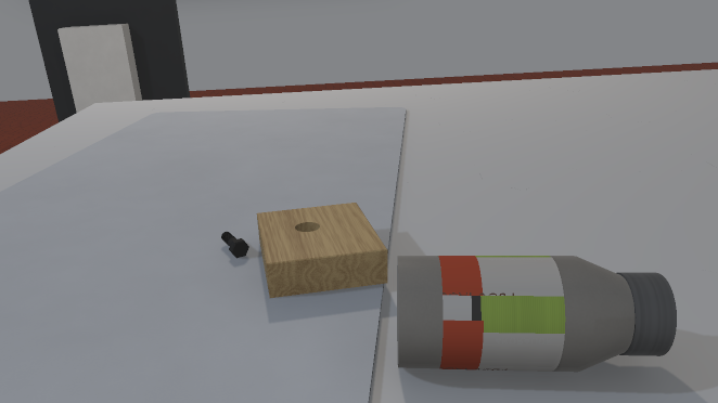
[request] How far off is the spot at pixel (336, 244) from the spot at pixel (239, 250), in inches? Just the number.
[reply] 2.4
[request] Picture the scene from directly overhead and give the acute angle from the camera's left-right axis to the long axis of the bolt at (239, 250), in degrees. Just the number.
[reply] 57
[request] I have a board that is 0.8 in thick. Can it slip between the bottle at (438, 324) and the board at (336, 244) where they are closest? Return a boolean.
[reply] true
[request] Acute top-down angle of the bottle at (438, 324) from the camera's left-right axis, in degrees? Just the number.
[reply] 3
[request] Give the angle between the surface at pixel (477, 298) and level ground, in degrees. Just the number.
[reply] 46
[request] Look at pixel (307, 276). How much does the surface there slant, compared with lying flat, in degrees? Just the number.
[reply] 90
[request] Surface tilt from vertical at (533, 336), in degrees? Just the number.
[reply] 9
